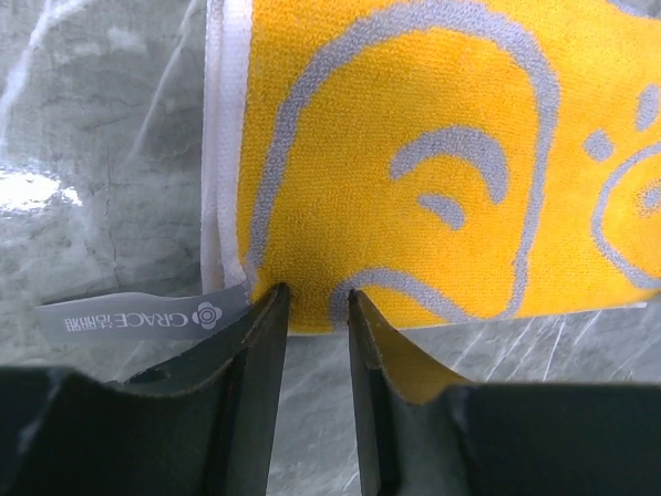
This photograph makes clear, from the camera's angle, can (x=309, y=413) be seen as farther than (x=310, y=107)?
Yes

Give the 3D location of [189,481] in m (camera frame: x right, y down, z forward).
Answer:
(-0.020, 0.033, 0.061)

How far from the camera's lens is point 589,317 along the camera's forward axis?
24.9 centimetres

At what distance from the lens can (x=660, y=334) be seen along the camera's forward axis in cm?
29.4

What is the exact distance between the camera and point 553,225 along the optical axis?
0.598 feet

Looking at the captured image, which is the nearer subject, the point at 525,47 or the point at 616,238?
the point at 525,47

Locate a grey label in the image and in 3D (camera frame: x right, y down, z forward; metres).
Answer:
[137, 316], at (-0.061, 0.022, 0.138)

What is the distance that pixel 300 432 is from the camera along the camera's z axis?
0.623 feet

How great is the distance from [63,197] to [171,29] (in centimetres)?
5.5

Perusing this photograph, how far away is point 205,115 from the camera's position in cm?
12.5

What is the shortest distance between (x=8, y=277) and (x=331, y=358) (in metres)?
0.115

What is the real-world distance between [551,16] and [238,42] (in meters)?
0.102

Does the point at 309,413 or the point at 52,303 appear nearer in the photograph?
the point at 52,303

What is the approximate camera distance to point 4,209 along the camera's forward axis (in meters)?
0.115

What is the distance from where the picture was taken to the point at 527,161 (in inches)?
6.37

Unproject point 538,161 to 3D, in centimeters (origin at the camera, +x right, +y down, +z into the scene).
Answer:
(8.0, -3.3, 16.4)

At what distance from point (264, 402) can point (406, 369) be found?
0.041m

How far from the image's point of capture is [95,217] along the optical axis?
125 mm
